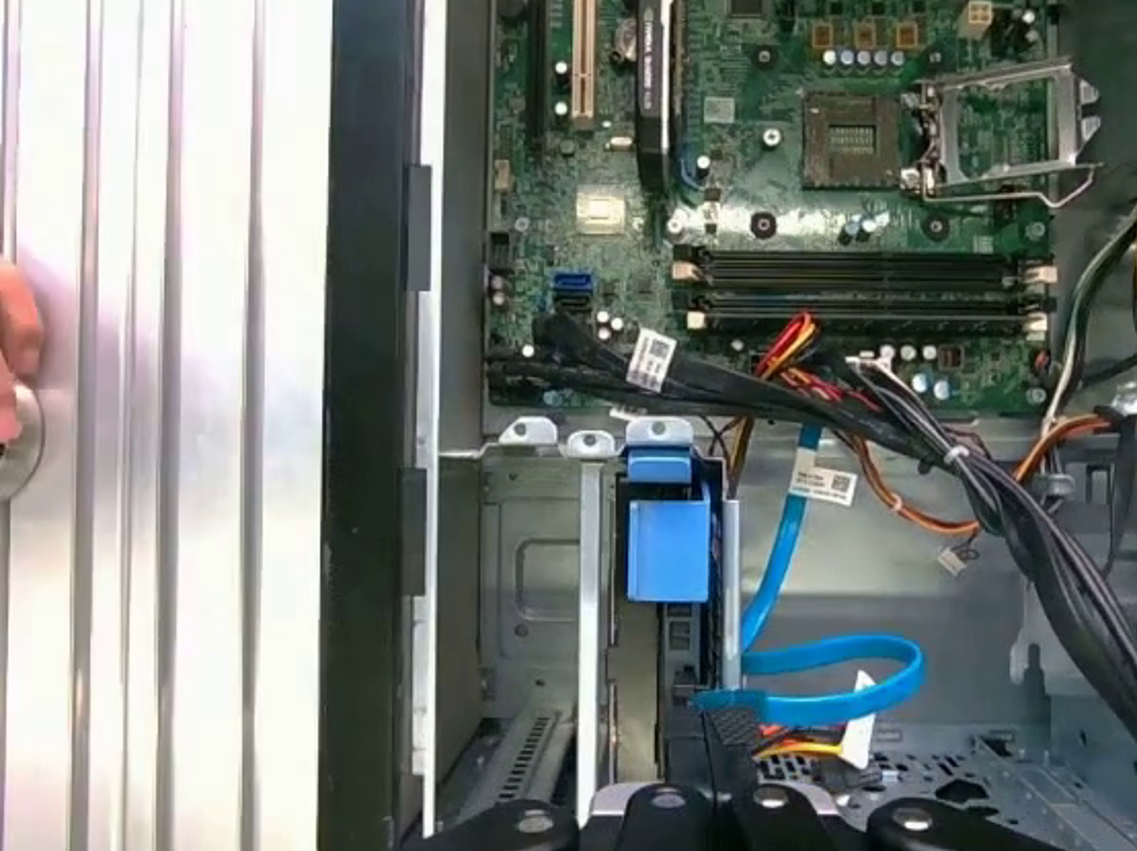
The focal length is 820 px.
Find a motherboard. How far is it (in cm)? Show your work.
Pixel: (760, 126)
Endpoints: (491, 158), (1053, 173)
Apparent size = sqrt((1053 - 491)^2 + (173 - 158)^2) = 562 px
Physical size ≈ 23.7 cm
Depth = focal length * physical size / apparent size = 820 * 23.7 / 562 = 34.6 cm
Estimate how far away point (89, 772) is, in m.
0.38
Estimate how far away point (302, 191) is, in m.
0.38
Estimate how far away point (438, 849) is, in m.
0.10
